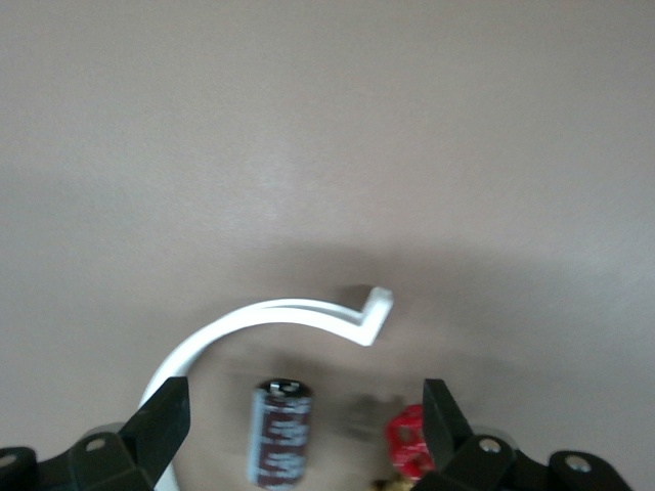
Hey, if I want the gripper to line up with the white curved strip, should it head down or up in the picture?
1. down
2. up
2

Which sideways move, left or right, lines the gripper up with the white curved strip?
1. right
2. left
1

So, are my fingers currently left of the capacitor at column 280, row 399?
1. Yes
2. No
2

